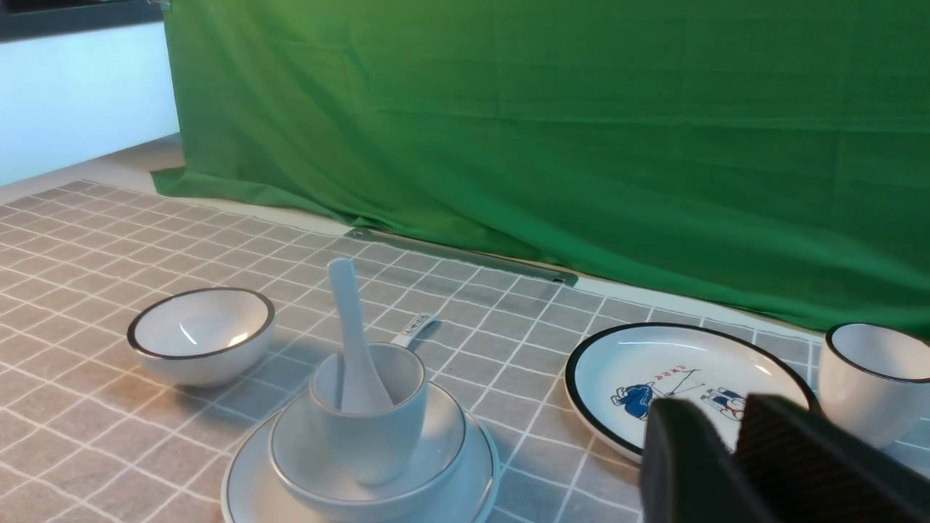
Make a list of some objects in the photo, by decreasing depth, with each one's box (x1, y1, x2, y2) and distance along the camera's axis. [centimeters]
green cloth: [155, 0, 930, 335], 61.4 cm
white bowl: [127, 288, 275, 386], 57.0 cm
white plate: [565, 323, 819, 463], 55.3 cm
white cup: [818, 323, 930, 448], 44.4 cm
white bowl: [269, 383, 467, 523], 43.3 cm
white plate: [221, 413, 501, 523], 43.2 cm
white spoon: [328, 259, 393, 414], 42.9 cm
white cup: [310, 343, 427, 485], 40.3 cm

